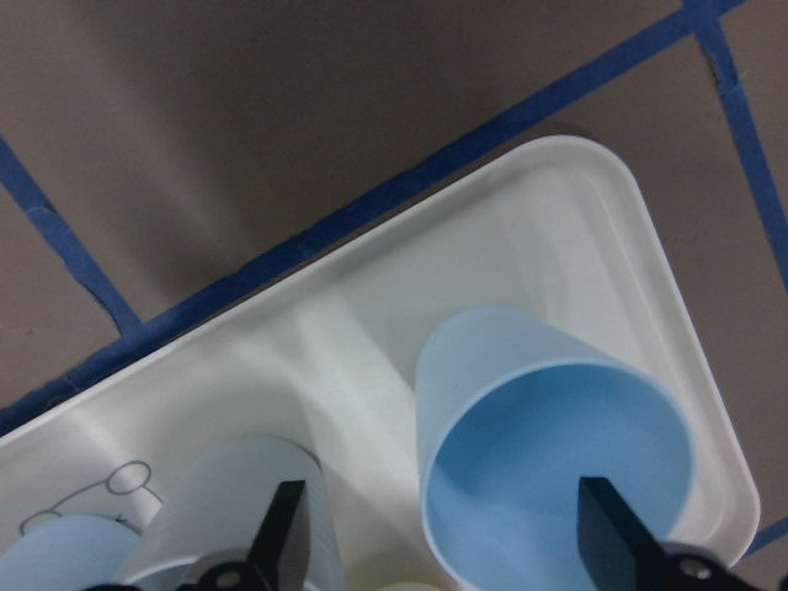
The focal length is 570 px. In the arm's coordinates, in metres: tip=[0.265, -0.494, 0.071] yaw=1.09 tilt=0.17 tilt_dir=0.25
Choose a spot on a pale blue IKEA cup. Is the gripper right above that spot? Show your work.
Pale blue IKEA cup: pixel (526, 411)
Where the gripper would land: (441, 501)
Gap right in the image ≈ 0.046 m
Gap up in the image ≈ -0.005 m, after correcting for the viewing angle (in raw pixels, the point is above the landing spot)
Image right, in the arm's axes = (cos(yaw), sin(yaw)) = (cos(1.09), sin(1.09)) = (0.462, 0.887)
Image up, in the arm's axes = (-sin(yaw), cos(yaw)) = (-0.887, 0.462)
Move = gap right · image right + gap up · image up = 0.046 · (0.462, 0.887) + (-0.005) · (-0.887, 0.462) = (0.026, 0.038) m
Goal = tip + move = (0.265, -0.494) + (0.026, 0.038) = (0.291, -0.456) m
Distance to move = √(0.026² + 0.038²) = 0.046 m
Lined up (within 0.02 m)? 0.046 ≥ 0.02, so no
